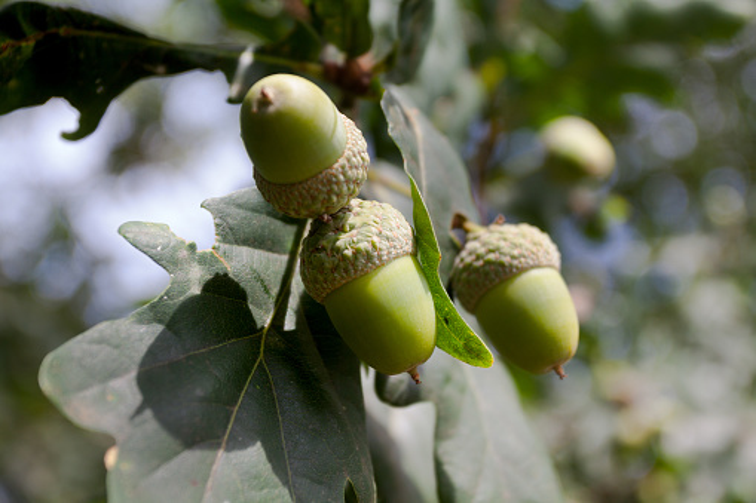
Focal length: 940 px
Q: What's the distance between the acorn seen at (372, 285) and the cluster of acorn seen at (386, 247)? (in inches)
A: 0.2 inches.
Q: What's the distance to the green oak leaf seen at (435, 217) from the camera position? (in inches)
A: 5.8 inches.
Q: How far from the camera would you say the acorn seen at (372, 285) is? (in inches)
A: 5.0 inches.
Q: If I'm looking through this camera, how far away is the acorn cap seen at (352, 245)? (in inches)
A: 5.0 inches.
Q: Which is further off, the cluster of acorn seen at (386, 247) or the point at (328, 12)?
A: The point at (328, 12).
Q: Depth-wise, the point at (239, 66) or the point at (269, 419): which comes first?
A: The point at (269, 419).
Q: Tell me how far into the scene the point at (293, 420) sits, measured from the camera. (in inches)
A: 5.0 inches.
